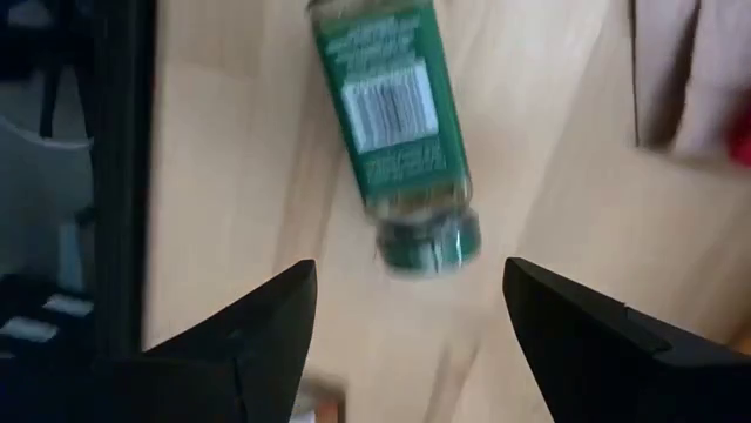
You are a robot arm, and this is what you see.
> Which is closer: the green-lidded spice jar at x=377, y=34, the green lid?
The green-lidded spice jar, by the look of it.
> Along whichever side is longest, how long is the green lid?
close to 1.6 inches
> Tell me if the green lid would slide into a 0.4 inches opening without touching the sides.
nope
